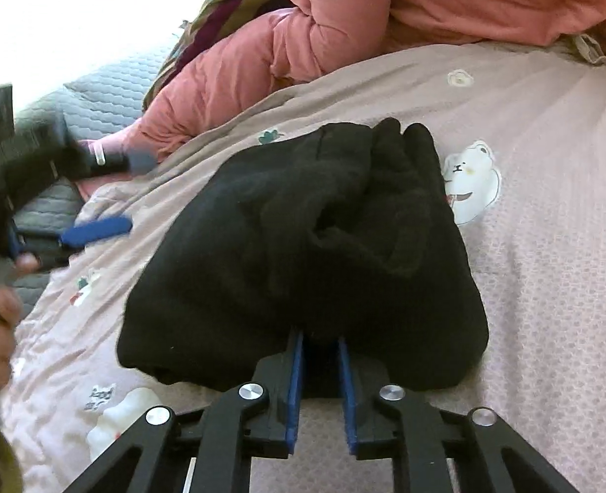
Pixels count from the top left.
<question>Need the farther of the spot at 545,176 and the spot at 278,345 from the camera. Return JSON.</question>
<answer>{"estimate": "spot at 545,176"}</answer>
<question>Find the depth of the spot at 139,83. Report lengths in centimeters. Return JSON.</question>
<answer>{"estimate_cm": 106.6}</answer>
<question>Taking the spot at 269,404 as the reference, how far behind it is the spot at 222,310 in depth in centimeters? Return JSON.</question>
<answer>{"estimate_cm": 5.5}</answer>
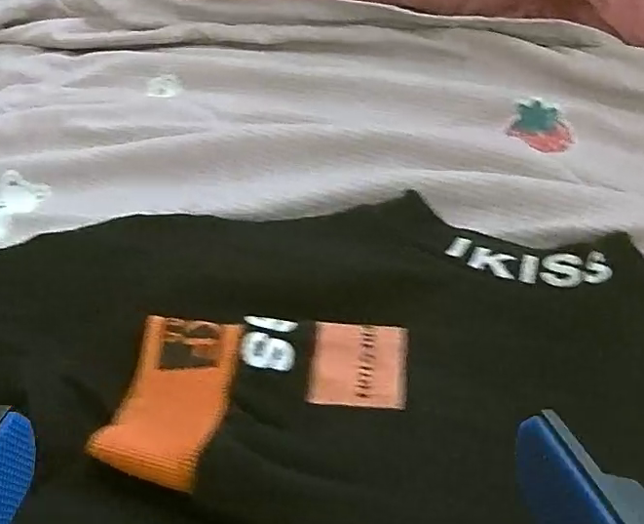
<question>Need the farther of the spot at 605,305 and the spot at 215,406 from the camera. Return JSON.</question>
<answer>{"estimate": "spot at 605,305"}</answer>
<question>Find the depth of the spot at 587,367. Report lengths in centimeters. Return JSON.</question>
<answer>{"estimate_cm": 26.8}</answer>
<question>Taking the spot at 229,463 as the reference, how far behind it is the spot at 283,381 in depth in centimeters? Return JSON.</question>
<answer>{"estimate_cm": 4.4}</answer>
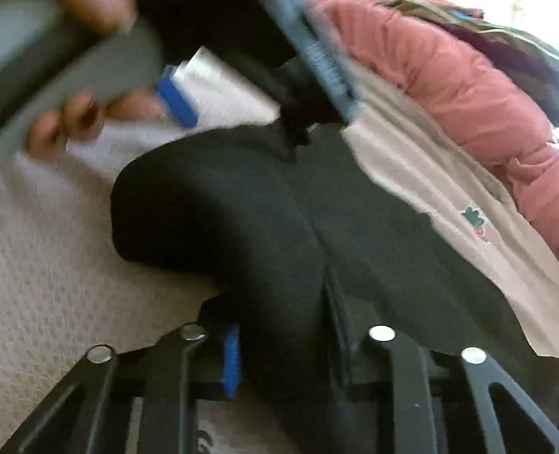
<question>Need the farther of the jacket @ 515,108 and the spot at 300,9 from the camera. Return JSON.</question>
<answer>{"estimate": "jacket @ 515,108"}</answer>
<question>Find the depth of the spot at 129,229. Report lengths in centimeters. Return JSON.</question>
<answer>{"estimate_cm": 11.0}</answer>
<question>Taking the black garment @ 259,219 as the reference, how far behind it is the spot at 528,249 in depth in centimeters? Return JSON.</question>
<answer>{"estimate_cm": 25.9}</answer>
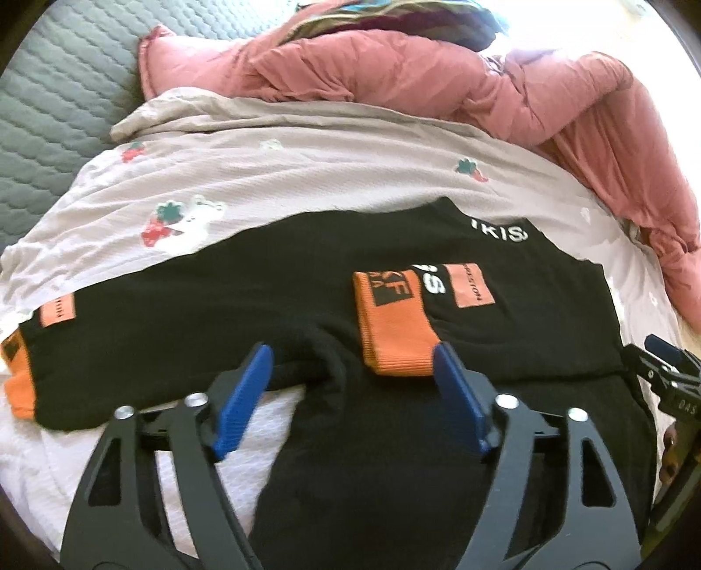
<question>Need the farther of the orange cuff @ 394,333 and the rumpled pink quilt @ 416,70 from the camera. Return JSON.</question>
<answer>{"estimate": "rumpled pink quilt"}</answer>
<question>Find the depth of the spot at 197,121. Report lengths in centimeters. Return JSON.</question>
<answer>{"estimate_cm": 36.8}</answer>
